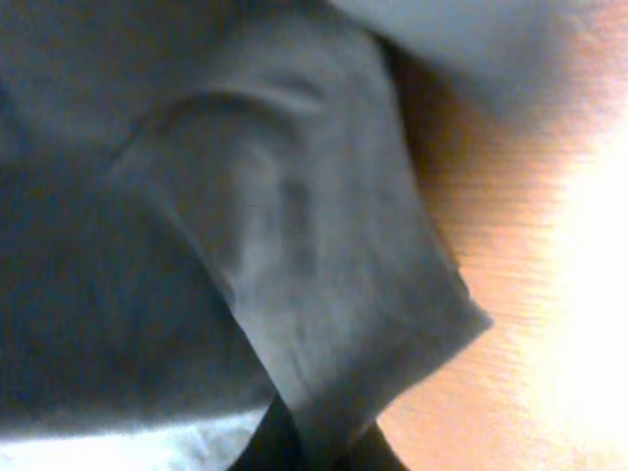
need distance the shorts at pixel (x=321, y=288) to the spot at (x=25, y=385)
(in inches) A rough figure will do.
My estimate is 5 inches.

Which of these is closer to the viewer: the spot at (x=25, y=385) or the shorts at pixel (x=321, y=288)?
Looks like the shorts at pixel (x=321, y=288).

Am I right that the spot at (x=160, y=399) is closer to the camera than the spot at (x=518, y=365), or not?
no

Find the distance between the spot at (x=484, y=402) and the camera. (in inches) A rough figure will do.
The spot at (x=484, y=402) sits about 4 inches away.

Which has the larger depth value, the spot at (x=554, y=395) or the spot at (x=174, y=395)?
That's the spot at (x=174, y=395).

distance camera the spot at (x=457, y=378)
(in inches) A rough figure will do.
Close to 4 inches.

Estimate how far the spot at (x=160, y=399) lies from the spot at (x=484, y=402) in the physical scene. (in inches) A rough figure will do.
4 inches

